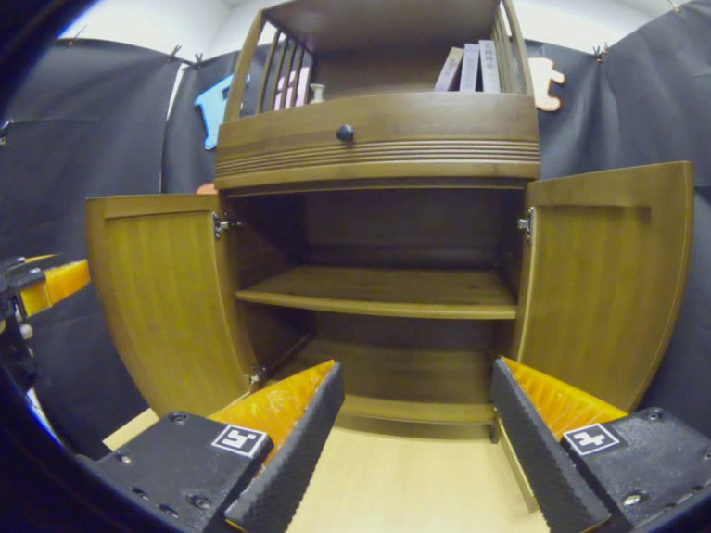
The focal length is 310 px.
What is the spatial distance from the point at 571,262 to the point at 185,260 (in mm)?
564

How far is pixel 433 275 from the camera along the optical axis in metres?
0.626

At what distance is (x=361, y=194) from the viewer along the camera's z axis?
2.564 ft

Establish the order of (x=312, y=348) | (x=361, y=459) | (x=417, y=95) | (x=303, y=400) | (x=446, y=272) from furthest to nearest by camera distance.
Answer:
(x=312, y=348)
(x=446, y=272)
(x=361, y=459)
(x=417, y=95)
(x=303, y=400)

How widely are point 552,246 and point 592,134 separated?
92.1cm

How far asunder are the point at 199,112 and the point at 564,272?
1.326 m

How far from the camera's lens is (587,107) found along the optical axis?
69.0 cm

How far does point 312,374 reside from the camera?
0.457 feet

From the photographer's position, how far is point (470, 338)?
0.791 meters

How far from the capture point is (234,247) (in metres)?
0.570

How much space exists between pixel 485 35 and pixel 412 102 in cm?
54.2

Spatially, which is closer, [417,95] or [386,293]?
[417,95]

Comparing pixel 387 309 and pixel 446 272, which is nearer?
pixel 387 309

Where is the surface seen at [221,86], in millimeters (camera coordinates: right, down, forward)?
(-598, -794, 898)

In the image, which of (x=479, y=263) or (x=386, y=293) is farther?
(x=479, y=263)

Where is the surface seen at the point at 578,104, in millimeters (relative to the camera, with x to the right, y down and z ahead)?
(798, -695, 699)

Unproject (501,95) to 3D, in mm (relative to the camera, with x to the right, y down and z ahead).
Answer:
(201, -286, 322)

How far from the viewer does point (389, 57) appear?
68.7 centimetres

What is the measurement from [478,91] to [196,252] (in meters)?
0.705

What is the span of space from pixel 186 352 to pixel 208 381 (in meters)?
0.089

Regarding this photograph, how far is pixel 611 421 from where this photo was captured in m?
0.056

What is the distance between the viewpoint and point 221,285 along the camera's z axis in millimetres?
540

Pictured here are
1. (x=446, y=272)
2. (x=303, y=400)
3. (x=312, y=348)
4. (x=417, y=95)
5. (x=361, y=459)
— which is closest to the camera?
(x=303, y=400)
